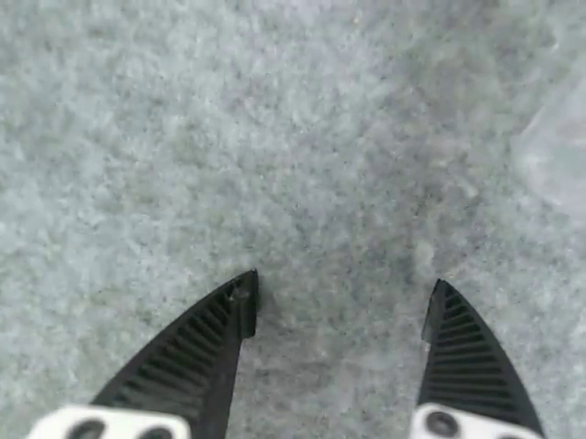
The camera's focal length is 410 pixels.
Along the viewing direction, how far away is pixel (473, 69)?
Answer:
about 12.5 centimeters
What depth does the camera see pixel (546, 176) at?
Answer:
about 13.3 centimeters
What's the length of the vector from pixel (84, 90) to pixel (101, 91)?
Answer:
about 0.4 centimeters
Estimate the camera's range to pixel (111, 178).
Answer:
about 11.6 centimeters
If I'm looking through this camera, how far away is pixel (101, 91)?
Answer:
about 11.3 centimeters
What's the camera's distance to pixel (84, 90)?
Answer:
about 11.2 centimeters
